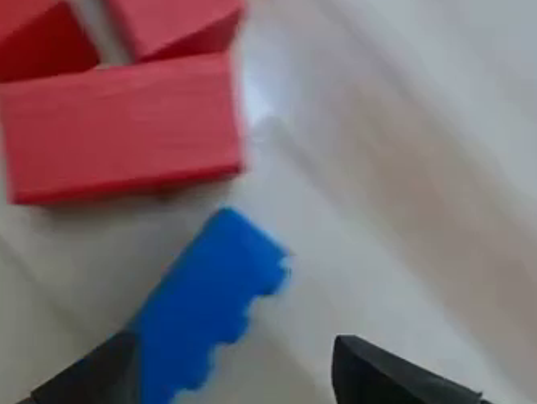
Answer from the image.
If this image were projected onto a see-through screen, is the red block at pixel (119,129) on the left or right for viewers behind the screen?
right
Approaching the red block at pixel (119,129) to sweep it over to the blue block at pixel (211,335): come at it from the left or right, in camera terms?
left
